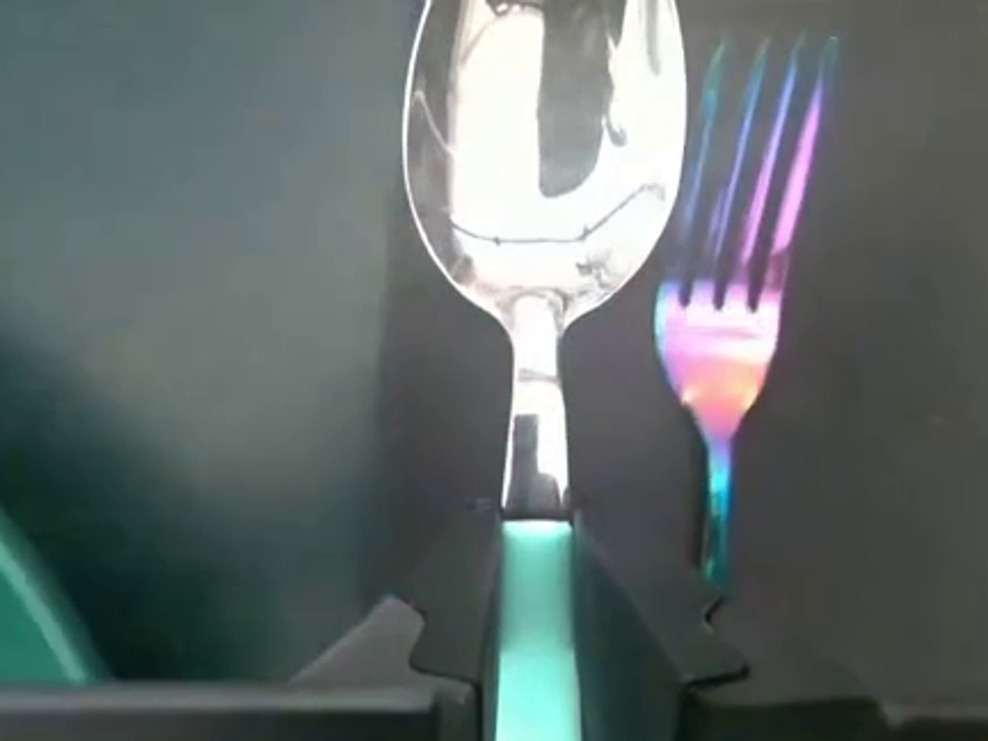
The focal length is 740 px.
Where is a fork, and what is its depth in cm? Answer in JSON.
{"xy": [746, 172], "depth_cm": 14.6}
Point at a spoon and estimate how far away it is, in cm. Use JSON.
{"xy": [547, 81], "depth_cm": 11.1}
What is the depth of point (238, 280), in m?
0.146
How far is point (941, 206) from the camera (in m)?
0.147
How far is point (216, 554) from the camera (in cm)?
14.5
